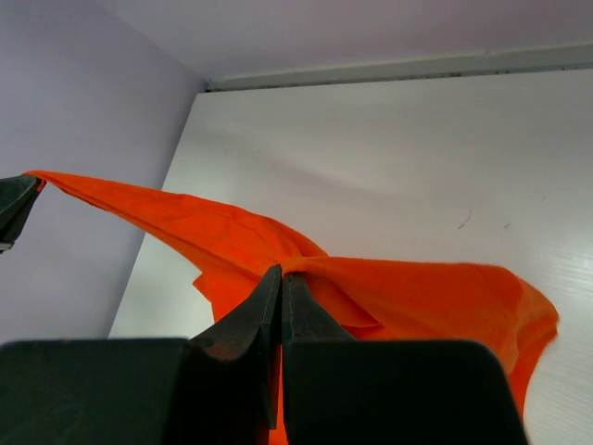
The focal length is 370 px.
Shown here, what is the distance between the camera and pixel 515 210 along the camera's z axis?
38.8 cm

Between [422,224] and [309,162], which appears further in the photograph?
[309,162]

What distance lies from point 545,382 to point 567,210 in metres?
0.17

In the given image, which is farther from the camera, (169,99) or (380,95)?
(169,99)

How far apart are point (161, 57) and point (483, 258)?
2.422 feet

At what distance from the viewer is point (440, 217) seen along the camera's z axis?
1.423 ft

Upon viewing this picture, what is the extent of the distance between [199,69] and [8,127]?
0.39 metres

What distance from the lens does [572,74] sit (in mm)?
394

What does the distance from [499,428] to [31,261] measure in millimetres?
839

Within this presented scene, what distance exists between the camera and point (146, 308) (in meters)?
0.73

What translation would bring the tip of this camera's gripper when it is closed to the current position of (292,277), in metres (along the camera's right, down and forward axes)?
(0.003, -0.001, -0.021)

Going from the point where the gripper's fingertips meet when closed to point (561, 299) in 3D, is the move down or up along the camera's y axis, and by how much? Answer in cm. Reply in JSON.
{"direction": "down", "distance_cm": 5.1}

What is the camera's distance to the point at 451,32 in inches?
18.15

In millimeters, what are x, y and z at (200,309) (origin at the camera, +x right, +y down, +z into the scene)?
(-169, 146, 634)

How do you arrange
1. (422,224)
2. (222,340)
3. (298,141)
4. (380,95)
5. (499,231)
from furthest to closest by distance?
(298,141), (380,95), (422,224), (499,231), (222,340)

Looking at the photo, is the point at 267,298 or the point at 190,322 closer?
the point at 267,298

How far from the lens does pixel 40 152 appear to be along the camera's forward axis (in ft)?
2.16

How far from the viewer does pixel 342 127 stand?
1.858 ft

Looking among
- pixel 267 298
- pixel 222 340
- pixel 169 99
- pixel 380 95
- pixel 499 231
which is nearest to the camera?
pixel 222 340

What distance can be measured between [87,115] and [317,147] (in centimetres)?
46.1

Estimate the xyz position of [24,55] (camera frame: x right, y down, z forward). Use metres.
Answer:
(-0.462, -0.287, 0.612)

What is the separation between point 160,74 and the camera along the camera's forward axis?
0.79 m

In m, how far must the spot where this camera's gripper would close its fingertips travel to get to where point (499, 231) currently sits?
0.33

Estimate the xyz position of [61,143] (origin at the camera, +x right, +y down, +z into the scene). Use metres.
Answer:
(-0.443, -0.153, 0.678)

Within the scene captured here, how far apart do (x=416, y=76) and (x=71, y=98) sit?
2.008ft

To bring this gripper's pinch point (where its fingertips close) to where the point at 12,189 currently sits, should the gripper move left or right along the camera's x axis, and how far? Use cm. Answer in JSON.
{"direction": "left", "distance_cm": 29.5}

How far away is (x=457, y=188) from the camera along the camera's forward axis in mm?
432
